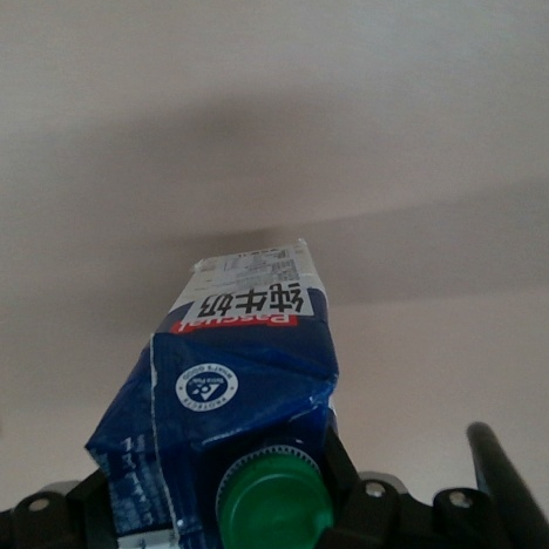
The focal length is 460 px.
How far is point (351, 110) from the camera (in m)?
0.326
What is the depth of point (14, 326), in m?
0.435
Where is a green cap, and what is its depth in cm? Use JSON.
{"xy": [275, 502], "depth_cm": 11.7}
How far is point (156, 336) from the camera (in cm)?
16.1
